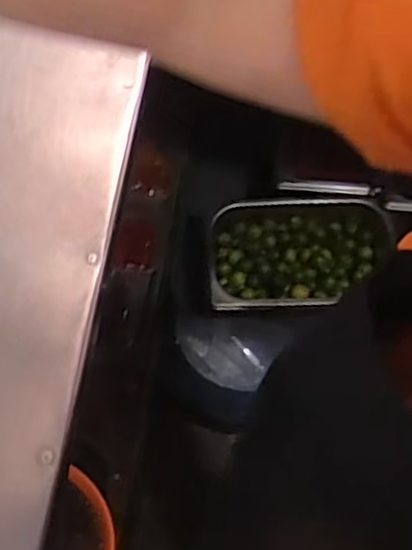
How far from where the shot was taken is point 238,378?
3.966ft

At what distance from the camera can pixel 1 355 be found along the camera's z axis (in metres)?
0.466

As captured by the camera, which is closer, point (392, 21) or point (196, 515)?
point (392, 21)

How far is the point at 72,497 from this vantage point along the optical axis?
0.835m

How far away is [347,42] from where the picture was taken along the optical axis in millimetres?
237

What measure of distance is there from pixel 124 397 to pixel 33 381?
479mm

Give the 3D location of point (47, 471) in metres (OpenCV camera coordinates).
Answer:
(-0.097, 0.120, 0.419)

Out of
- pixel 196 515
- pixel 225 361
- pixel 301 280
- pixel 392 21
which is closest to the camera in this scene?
pixel 392 21

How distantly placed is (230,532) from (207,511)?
64mm

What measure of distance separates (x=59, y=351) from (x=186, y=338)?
78.5 cm

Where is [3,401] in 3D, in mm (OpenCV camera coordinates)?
(-134, 84, 456)

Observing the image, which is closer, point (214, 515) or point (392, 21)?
point (392, 21)

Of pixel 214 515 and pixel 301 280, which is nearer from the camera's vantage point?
pixel 301 280

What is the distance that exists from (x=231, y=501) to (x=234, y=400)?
1.126ft

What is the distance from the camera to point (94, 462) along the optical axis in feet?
2.930

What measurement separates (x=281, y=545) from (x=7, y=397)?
3.637 ft

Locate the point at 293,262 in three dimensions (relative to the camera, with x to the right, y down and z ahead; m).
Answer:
(0.125, -0.017, 1.033)

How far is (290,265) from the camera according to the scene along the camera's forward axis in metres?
1.030

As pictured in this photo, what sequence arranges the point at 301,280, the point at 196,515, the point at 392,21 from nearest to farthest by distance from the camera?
the point at 392,21 < the point at 301,280 < the point at 196,515

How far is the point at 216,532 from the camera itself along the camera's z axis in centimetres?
141.1

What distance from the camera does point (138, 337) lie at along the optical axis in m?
0.960

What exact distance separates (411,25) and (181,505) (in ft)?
4.297

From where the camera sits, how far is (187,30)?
25.5cm
